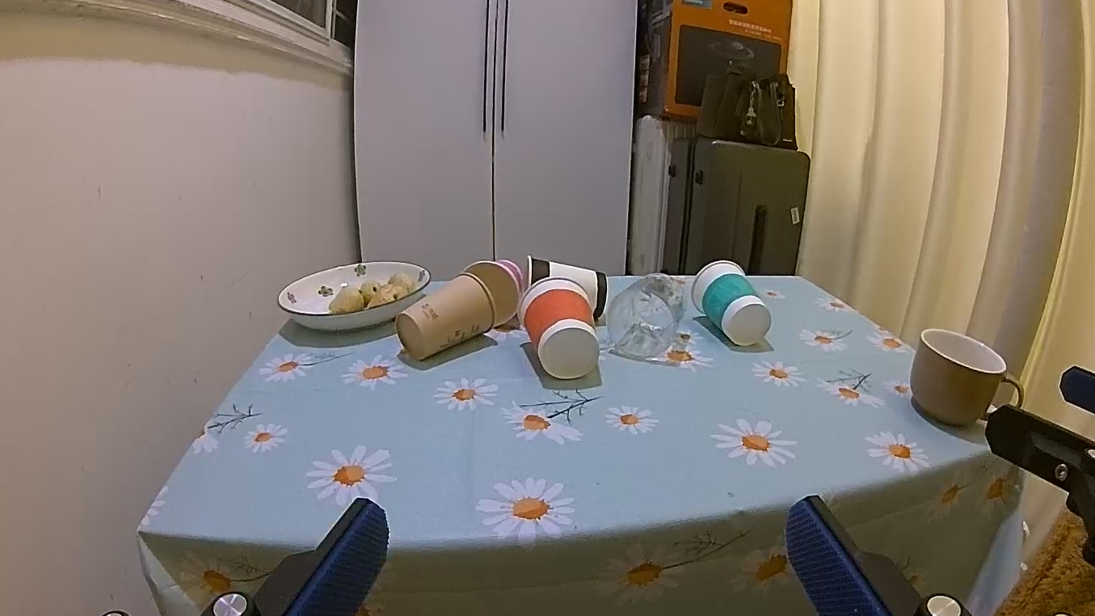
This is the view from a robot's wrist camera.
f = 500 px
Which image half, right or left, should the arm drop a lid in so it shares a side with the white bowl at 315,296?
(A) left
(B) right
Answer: (A)
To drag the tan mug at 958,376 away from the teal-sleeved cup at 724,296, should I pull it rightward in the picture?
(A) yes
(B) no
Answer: (A)
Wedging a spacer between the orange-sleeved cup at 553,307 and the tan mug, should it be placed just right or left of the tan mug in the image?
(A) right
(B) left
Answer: (B)
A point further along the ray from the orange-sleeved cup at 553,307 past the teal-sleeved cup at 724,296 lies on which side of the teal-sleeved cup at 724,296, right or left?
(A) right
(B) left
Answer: (A)
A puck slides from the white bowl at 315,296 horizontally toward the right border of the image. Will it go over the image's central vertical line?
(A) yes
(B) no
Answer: (A)
